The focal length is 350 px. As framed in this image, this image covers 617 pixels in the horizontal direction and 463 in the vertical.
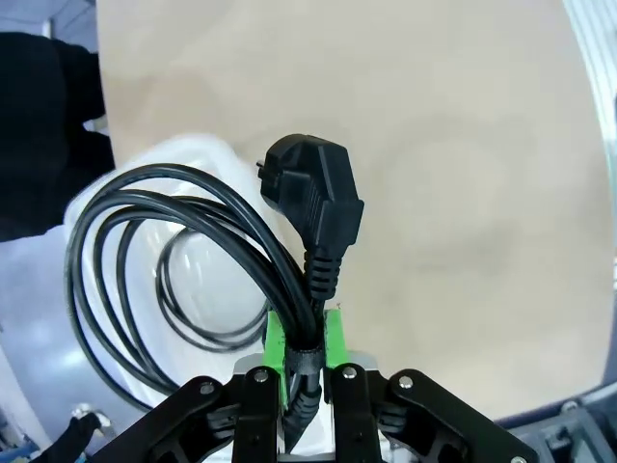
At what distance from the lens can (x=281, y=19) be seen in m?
0.332

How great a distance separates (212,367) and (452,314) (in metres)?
0.306

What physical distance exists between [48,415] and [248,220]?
309.3 centimetres

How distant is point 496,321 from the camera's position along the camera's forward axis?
0.352 meters

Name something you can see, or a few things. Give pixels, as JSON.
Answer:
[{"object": "cable", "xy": [184, 188]}, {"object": "coiled black power cord", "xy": [313, 188]}]

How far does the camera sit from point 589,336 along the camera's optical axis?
1.082 feet

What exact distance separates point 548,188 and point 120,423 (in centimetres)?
237.5

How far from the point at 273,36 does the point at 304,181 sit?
0.971 ft

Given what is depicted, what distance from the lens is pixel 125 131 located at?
1.299ft

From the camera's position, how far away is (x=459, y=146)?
1.067 ft

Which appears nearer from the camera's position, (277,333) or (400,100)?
(277,333)

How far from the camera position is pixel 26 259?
1.625 metres

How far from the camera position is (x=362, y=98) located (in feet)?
1.099

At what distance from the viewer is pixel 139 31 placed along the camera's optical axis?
365 millimetres

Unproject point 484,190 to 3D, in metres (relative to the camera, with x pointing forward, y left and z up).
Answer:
(0.328, -0.183, 0.048)

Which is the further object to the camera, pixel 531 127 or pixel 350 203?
pixel 531 127

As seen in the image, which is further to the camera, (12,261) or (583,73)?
(12,261)

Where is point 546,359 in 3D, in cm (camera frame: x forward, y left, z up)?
(34.7, -29.9, -15.3)
